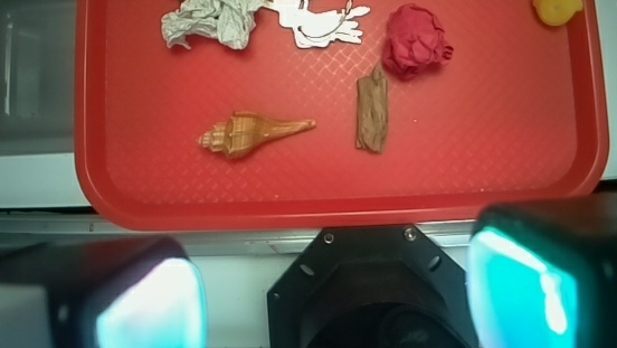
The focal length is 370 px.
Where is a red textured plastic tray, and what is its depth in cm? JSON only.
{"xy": [335, 214], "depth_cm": 25.8}
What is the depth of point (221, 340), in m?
0.270
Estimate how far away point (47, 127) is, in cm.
28.5
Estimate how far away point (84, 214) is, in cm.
27.7
